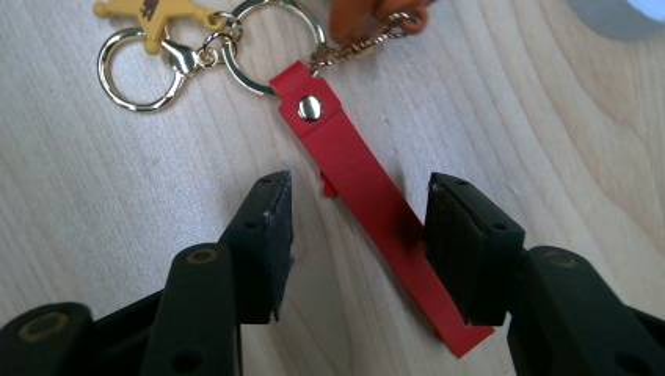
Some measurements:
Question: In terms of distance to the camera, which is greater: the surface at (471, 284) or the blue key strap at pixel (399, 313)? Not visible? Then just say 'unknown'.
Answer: unknown

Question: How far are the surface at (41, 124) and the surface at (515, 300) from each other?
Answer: Approx. 13.1 cm.

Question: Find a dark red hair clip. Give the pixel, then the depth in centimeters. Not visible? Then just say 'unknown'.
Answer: unknown

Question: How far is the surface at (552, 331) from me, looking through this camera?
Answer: Approx. 5.2 cm.

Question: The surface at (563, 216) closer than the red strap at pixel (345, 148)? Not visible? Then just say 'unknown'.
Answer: No.

